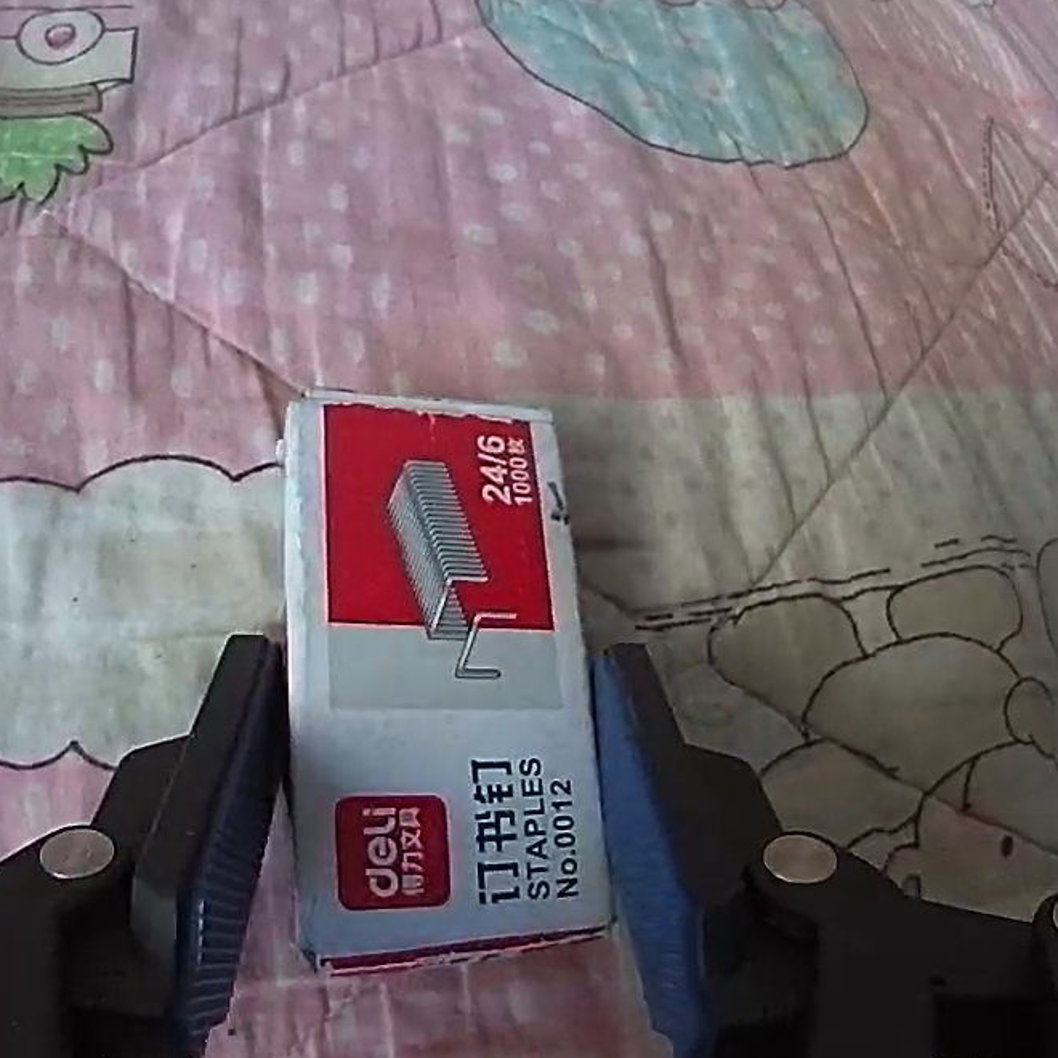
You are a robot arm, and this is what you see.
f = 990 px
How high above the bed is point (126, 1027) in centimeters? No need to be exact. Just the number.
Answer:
4
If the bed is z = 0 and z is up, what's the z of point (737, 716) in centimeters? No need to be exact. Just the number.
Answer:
0
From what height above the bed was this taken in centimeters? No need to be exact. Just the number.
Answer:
12
